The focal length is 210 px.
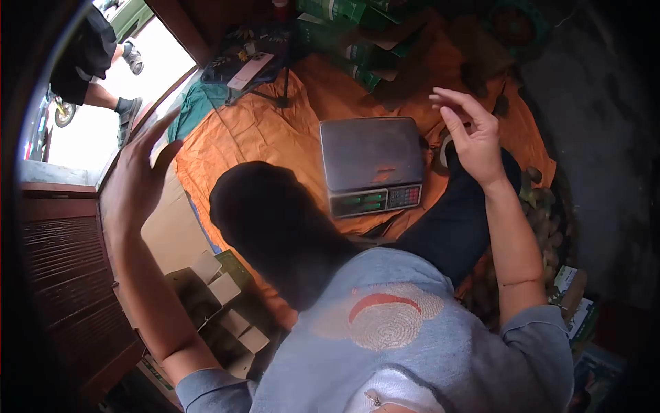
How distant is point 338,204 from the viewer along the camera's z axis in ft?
2.22

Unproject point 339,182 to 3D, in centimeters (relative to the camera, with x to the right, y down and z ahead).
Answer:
(-2.0, -6.8, 64.8)

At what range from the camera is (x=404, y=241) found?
46.6 cm

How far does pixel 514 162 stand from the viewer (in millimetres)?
336

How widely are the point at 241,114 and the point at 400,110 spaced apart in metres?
0.62

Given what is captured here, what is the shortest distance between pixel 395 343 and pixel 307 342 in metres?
0.10

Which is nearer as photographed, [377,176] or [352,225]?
[377,176]

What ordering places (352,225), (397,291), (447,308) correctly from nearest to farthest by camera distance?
(447,308), (397,291), (352,225)

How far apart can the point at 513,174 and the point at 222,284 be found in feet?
2.38

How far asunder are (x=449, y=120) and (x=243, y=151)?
0.70 m

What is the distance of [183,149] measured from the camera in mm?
654

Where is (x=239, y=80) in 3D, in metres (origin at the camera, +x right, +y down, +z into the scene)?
(-0.315, -0.370, 0.492)

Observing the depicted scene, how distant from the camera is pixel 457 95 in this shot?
194mm

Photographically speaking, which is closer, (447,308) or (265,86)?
(447,308)

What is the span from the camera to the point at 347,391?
155 mm

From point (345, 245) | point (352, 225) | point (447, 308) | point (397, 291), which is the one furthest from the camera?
point (352, 225)

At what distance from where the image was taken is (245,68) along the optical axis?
498 millimetres

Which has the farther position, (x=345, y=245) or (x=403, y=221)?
(x=403, y=221)

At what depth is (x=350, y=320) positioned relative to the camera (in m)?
0.23

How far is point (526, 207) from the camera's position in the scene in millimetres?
726

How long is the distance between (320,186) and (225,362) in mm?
796

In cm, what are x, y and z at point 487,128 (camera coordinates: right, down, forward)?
(15.5, -8.4, 18.2)

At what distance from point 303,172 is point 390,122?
0.35 meters
